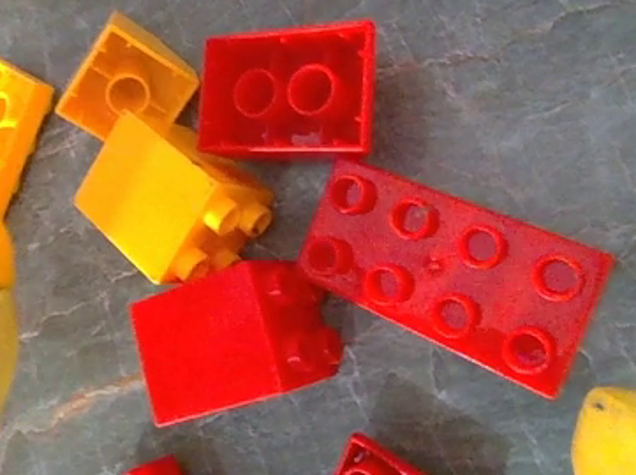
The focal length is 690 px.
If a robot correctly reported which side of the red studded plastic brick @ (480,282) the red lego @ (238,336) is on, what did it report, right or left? left
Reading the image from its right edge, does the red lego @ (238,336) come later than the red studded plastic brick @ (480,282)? yes
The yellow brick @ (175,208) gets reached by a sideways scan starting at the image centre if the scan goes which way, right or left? left
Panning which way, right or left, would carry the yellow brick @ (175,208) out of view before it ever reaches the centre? right
